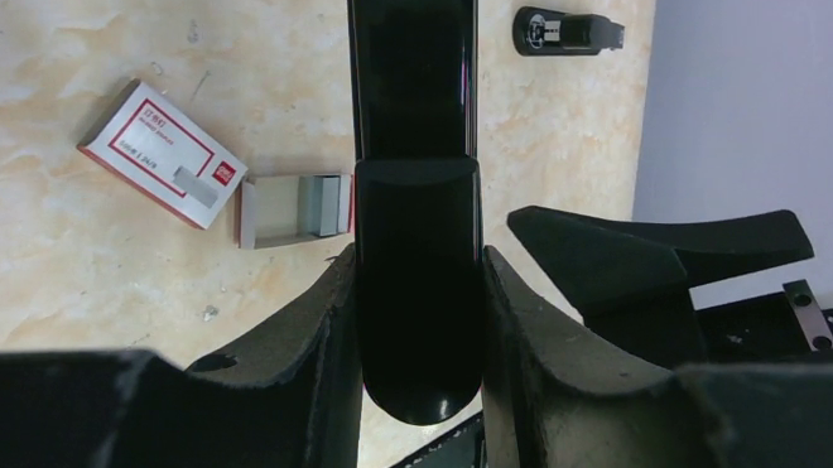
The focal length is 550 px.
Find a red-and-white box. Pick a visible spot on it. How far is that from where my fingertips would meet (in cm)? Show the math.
Where the fingertips would meet: pixel (422, 259), depth ≈ 14.9 cm
Red-and-white box: pixel (148, 144), depth ≈ 24.3 cm
Forward = object depth − fingertip depth = 24.3 − 14.9 = 9.4 cm
Right of the fingertips ≈ -12.3 cm
Down from the fingertips ≈ -3.9 cm
Total distance = √(forward² + right² + down²) = √(9.4² + (-12.3)² + (-3.9)²) = 16.0 cm
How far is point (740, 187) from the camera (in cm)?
70.5
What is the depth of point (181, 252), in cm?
27.5
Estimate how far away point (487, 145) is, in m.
0.459
